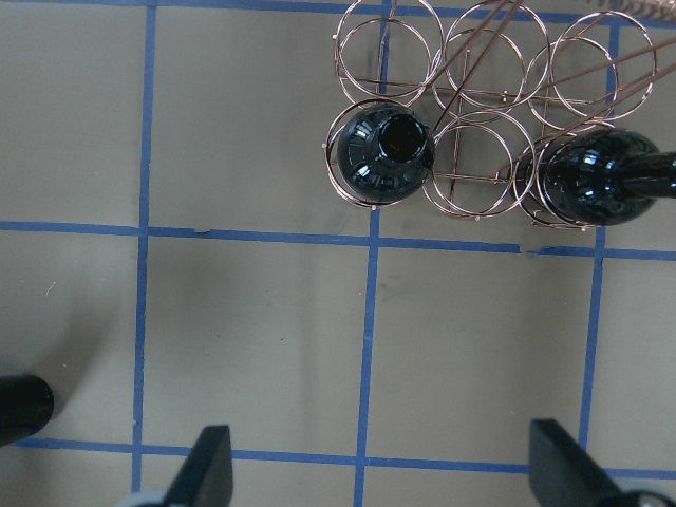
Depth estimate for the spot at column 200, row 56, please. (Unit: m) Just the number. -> 0.508
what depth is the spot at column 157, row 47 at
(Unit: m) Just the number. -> 0.507
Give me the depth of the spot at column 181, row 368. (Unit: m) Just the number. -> 0.529
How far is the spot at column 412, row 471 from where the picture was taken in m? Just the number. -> 0.533
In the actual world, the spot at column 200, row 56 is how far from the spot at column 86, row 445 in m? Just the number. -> 0.439
